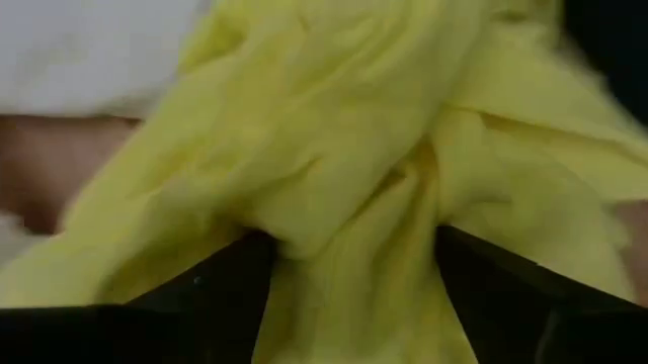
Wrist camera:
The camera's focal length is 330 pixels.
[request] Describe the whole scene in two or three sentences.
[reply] A blurry close-up shows a crumpled yellow cloth filling most of the view, with two black gripper fingers reaching in from the bottom corners. Something white is at the upper left and something very dark is at the upper right. Blurry brownish patches show at the left and right edges.
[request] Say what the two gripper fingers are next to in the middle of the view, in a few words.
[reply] A rumpled yellow cloth
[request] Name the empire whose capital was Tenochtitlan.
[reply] The Aztec Empire
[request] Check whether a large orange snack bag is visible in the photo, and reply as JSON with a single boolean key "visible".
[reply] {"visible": false}
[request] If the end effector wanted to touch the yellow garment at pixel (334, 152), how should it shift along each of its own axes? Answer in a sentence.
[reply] From the current fingertip position, the yellow garment at pixel (334, 152) is reached by moving 0.9 centimetres to the left, 3.0 centimetres up and 0.0 centimetres forward.
